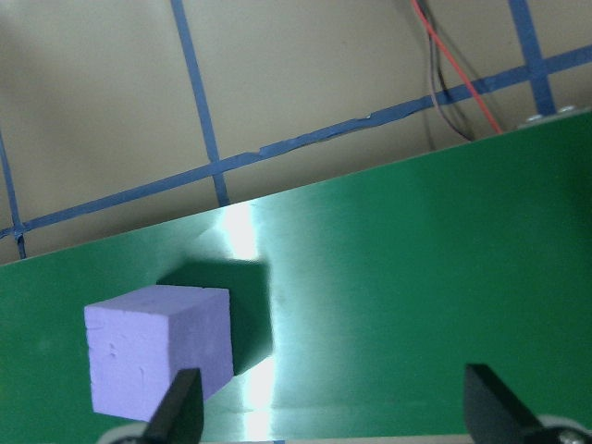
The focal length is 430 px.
the purple block at (158, 348) depth (from camera) (metres): 0.224
range to pixel (312, 202) (metres): 0.246
sensor-to-pixel (215, 225) distance (metres): 0.269
pixel (312, 117) distance to camera (metres): 0.315
foreground pick, pixel (462, 146) vs pixel (55, 366): pixel (462, 146)
pixel (66, 381) observed depth (metres): 0.326
depth to pixel (493, 262) (metres): 0.218
Euclidean the purple block at (158, 348)–pixel (462, 146) (metres): 0.188
